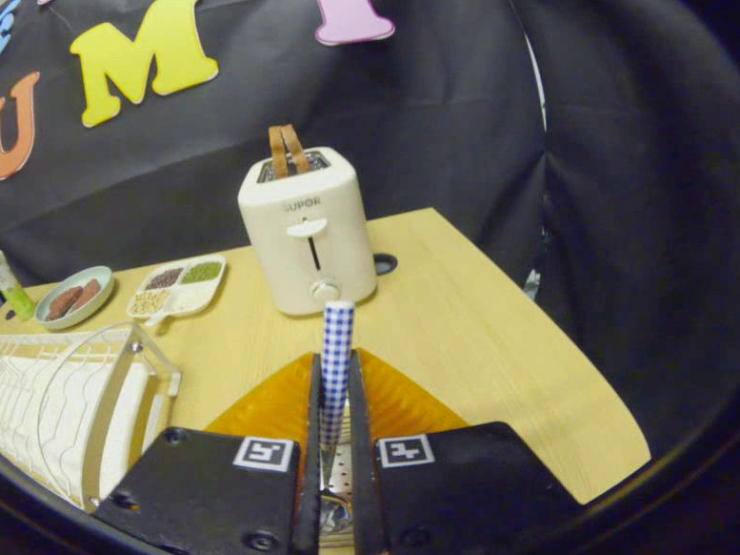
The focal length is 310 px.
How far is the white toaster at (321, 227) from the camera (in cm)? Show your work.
Real size ≈ 11.1 cm
Endpoints: (251, 244), (365, 218)
Size in the image = sqrt((365 - 251)^2 + (244 - 218)^2) = 117 px
Depth = focal length * real size / size in the image = 310 * 11.1 / 117 = 29.4 cm
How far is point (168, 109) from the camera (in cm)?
49.9
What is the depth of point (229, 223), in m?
0.604
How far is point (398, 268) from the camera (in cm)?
39.5
